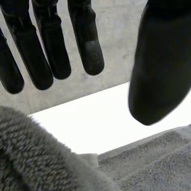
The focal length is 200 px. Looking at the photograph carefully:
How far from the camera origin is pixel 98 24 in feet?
2.46

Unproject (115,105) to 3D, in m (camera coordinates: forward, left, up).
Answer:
(0.576, -0.054, -0.028)

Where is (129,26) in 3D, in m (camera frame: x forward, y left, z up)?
(0.831, -0.138, 0.278)

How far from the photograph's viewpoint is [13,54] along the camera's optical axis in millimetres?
598

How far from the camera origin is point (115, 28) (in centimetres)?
79.2

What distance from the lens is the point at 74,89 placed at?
2.363 feet

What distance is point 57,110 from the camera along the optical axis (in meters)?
0.62

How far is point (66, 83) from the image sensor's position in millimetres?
701

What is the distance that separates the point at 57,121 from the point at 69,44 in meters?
0.29

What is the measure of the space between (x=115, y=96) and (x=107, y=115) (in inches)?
6.37

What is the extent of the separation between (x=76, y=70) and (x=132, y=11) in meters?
0.35

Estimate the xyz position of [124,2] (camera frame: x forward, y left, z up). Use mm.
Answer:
(804, -114, 364)

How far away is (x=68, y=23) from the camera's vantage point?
0.68 m

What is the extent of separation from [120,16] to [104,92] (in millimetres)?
305

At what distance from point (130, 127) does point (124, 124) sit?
19 millimetres

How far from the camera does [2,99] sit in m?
0.59

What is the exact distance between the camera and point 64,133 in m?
0.45
